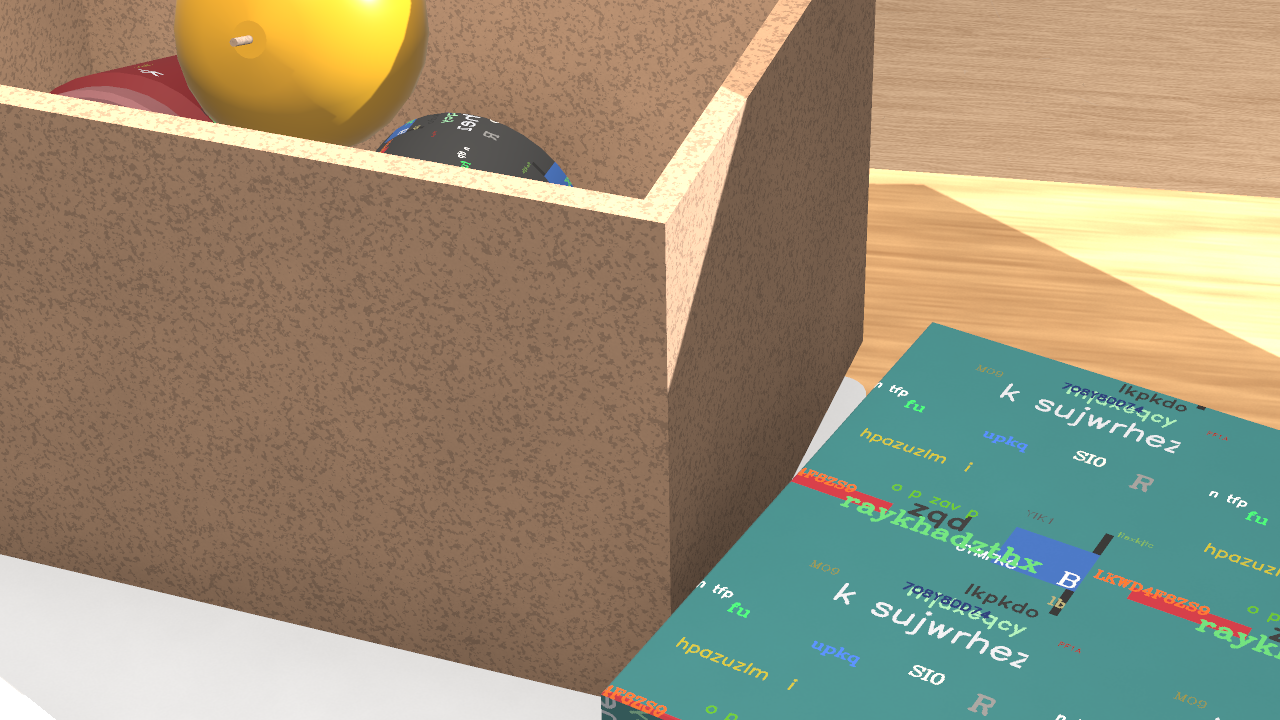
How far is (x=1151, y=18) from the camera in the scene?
8.253ft

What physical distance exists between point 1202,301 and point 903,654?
0.281 metres

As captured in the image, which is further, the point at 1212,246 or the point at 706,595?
the point at 1212,246

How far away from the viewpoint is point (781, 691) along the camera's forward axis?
708 mm

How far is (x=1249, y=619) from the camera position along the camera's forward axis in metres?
0.729

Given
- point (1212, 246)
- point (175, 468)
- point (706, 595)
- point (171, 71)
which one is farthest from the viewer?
point (1212, 246)

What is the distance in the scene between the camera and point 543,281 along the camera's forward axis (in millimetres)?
705

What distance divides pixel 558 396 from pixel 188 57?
0.171 metres

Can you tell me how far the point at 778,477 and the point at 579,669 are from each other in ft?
0.348

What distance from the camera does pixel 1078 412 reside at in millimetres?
807

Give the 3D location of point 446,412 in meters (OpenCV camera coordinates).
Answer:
(-0.054, 0.015, 0.743)

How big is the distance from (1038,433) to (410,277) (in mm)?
203

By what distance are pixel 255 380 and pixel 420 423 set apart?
5.1 centimetres

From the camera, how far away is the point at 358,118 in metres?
0.805

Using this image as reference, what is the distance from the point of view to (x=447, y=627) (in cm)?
79.2

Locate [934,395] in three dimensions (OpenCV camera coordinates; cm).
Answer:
(9.0, 1.1, 81.5)

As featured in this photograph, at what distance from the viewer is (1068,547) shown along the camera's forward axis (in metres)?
0.755

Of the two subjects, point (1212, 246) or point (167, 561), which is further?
point (1212, 246)

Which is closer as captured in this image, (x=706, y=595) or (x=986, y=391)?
(x=706, y=595)

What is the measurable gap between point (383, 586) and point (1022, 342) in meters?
0.261

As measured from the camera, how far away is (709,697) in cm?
70.7

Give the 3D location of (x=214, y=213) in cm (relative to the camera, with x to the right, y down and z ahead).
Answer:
(-11.7, -4.0, 73.2)

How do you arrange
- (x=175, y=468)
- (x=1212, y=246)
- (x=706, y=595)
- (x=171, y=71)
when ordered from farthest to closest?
1. (x=1212, y=246)
2. (x=171, y=71)
3. (x=175, y=468)
4. (x=706, y=595)
